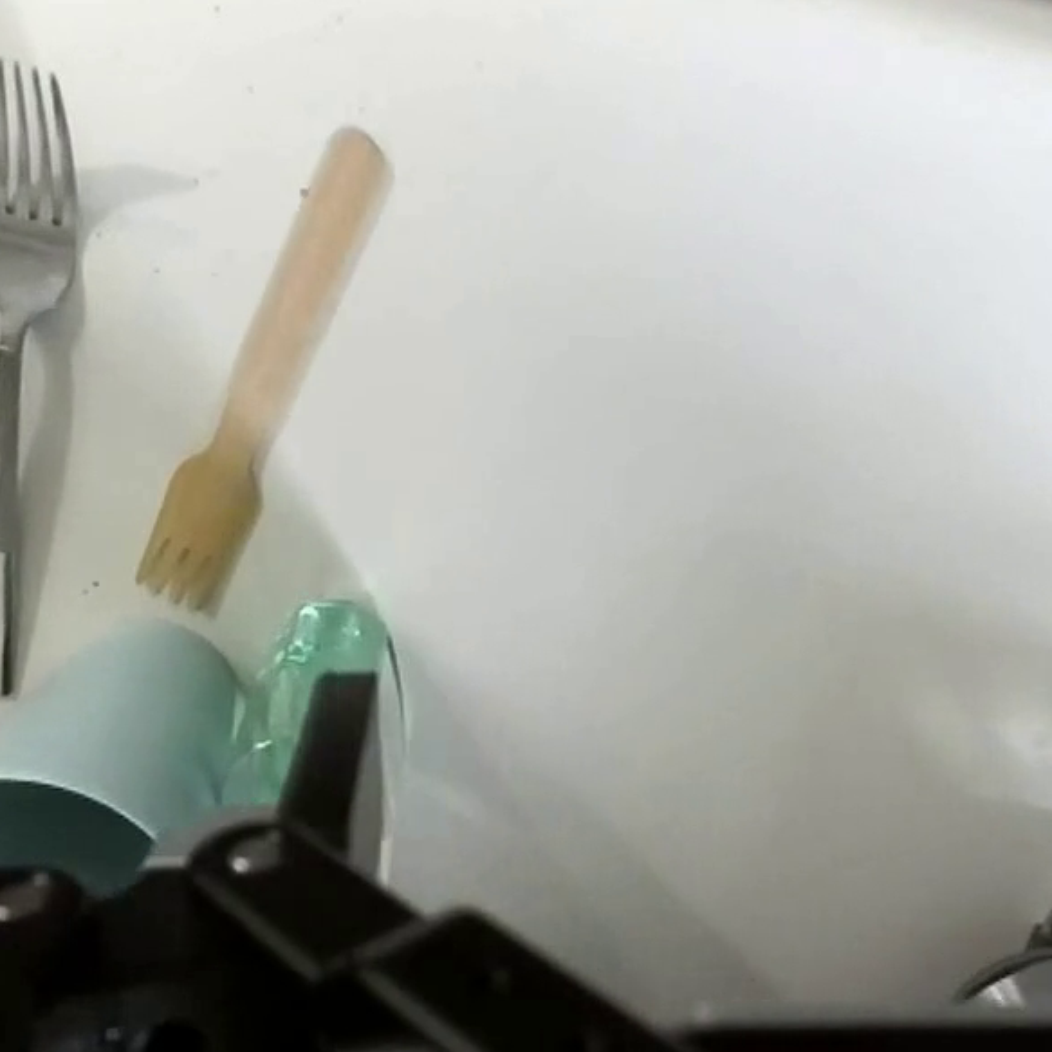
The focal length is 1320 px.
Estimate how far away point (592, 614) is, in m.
0.437
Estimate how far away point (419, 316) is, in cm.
40.0
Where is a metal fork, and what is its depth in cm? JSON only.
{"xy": [22, 289], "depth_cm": 39.3}
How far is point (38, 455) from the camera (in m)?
0.418
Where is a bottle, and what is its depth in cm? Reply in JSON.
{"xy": [325, 639], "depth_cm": 41.3}
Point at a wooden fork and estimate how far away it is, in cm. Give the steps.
Pixel: (273, 356)
Endpoints: (173, 597), (363, 132)
Size in pixels = √((363 − 173)² + (597 − 132)²) = 502 px
True size ≈ 15.9 cm
Distance = focal length × true size ÷ size in pixels = 1320 × 15.9 ÷ 502 = 41.8 cm
